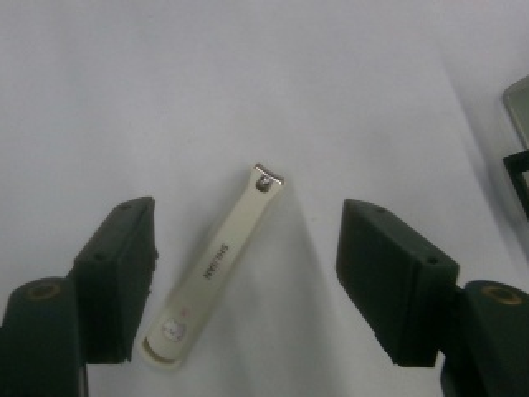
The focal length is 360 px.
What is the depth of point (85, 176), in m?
0.128
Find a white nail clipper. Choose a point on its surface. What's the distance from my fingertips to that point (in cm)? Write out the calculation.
Where the fingertips would meet: at (242, 219), depth ≈ 11.2 cm
White nail clipper: at (182, 318), depth ≈ 10.6 cm
Forward = object depth − fingertip depth = 10.6 − 11.2 = -0.6 cm
Right of the fingertips ≈ -1.8 cm
Down from the fingertips ≈ 2.9 cm
Straight-line distance = √(forward² + right² + down²) = √((-0.6)² + (-1.8)² + 2.9²) = 3.5 cm
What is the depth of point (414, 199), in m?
0.127
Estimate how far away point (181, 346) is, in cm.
10.6
